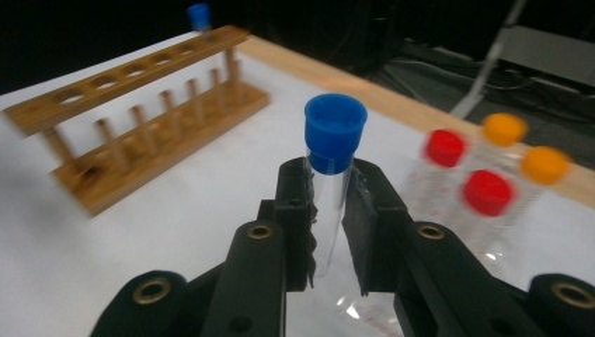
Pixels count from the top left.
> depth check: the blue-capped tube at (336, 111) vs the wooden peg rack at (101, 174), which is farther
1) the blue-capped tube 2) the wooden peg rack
2
